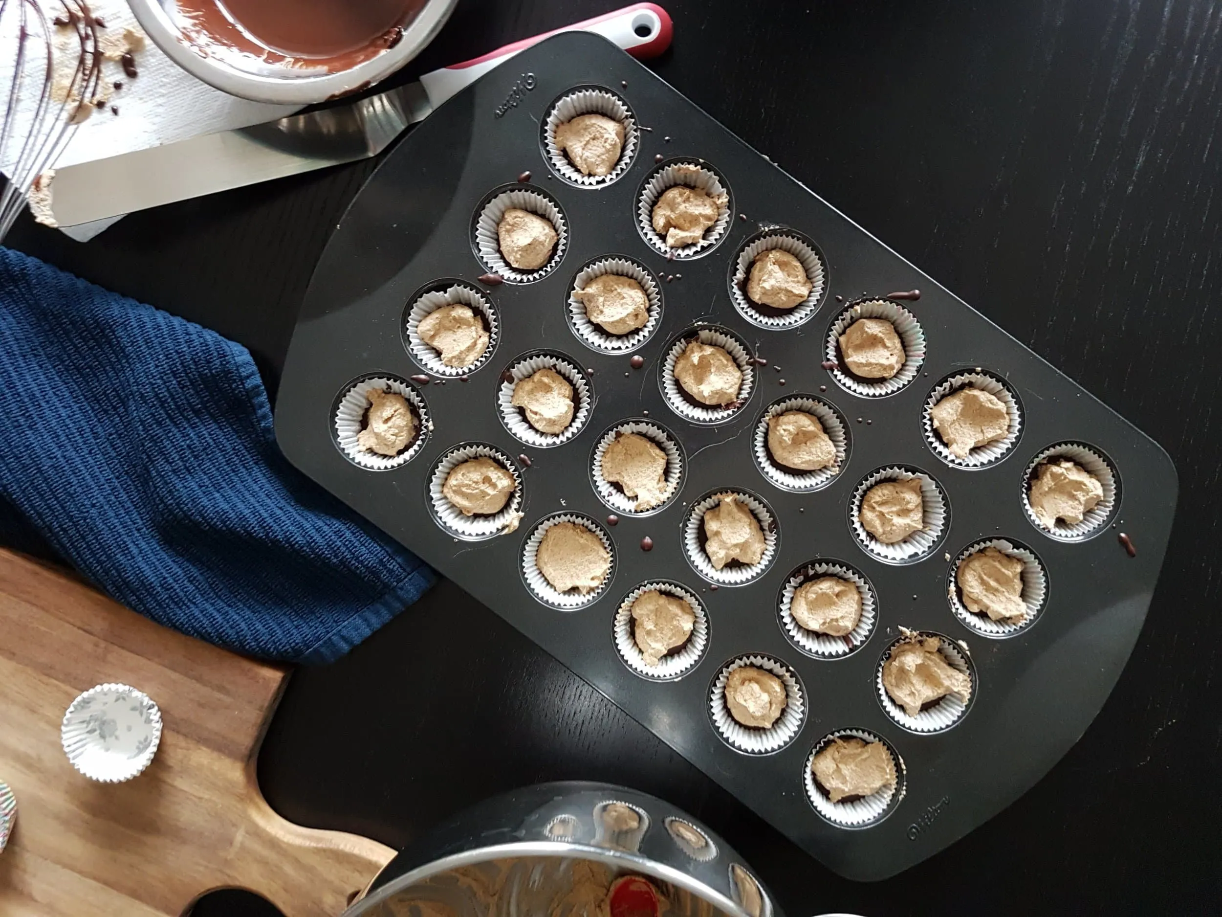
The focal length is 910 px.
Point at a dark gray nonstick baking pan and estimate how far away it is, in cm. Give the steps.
Location: (722, 455)
Opposite edges: (362, 192), (1089, 718)
Apparent size = √((1089 − 362)² + (718 − 192)²) = 897 px
Actual size ≈ 42.7 cm
Depth = focal length × actual size ÷ apparent size = 910 × 42.7 ÷ 897 = 43.3 cm
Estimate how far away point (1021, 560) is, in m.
0.44
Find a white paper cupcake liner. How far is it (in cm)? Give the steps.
Location: (1029, 590)
Opposite edges: (954, 613), (1042, 569)
Apparent size = √((1042 − 954)² + (613 − 569)²) = 98 px
Actual size ≈ 4.7 cm
Depth = focal length × actual size ÷ apparent size = 910 × 4.7 ÷ 98 = 43.6 cm
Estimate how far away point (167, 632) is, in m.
0.45
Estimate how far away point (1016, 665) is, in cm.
43.4
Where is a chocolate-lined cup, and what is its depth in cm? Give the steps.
Location: (988, 448)
Opposite edges: (922, 414), (1022, 423)
Apparent size = √((1022 − 922)² + (423 − 414)²) = 100 px
Actual size ≈ 4.8 cm
Depth = focal length × actual size ÷ apparent size = 910 × 4.8 ÷ 100 = 43.7 cm
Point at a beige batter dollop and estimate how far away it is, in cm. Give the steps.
Location: (853, 768)
Opposite edges: (812, 769), (895, 766)
Apparent size = √((895 − 812)² + (769 − 766)²) = 83 px
Actual size ≈ 4.0 cm
Depth = focal length × actual size ÷ apparent size = 910 × 4.0 ÷ 83 = 43.9 cm
